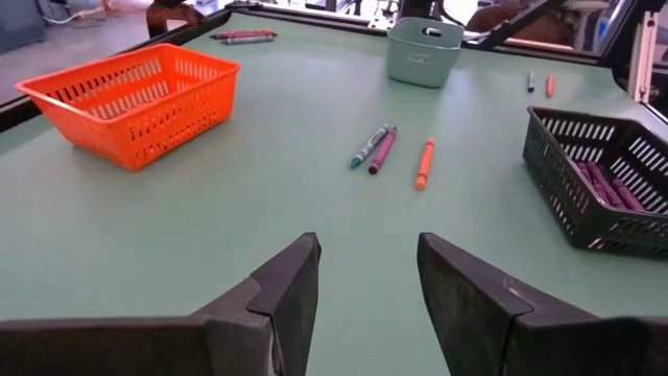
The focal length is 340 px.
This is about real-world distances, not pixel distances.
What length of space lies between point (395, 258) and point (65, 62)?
2.477 m

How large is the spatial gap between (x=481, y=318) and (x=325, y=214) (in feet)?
0.629

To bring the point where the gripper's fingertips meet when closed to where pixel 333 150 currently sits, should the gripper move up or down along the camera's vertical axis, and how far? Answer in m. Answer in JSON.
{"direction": "up", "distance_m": 0.059}

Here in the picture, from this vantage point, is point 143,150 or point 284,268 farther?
point 143,150

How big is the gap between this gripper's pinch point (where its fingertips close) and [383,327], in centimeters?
9.5

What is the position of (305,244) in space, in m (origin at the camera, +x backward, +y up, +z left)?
(-0.097, -0.015, 0.009)

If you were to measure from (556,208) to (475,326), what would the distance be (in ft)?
0.861

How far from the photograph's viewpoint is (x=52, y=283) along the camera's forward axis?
0.188 m

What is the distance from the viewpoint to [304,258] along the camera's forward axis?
8.5cm

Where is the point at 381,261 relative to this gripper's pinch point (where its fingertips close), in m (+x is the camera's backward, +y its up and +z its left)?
(-0.114, -0.027, -0.019)

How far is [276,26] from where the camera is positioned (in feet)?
2.130

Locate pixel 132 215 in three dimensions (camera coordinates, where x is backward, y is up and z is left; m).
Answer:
(-0.234, -0.017, 0.143)

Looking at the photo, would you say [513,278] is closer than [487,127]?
Yes

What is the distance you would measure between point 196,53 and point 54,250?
23.6cm

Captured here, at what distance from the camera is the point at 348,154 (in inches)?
13.09

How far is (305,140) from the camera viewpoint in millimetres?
346

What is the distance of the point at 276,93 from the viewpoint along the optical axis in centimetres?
43.0

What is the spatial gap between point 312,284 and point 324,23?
682 millimetres

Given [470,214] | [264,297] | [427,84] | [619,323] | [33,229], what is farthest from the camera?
[427,84]

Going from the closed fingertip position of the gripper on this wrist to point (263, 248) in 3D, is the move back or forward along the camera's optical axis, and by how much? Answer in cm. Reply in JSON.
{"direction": "forward", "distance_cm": 11.3}

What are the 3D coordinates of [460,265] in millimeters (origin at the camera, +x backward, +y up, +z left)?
(-80, -18, -29)

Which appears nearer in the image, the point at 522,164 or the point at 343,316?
the point at 343,316

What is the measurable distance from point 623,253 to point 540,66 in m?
0.472

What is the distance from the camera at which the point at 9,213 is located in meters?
0.226

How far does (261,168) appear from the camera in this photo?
298 mm

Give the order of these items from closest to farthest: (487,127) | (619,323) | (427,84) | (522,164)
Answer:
(619,323)
(522,164)
(487,127)
(427,84)

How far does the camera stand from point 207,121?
33.3cm
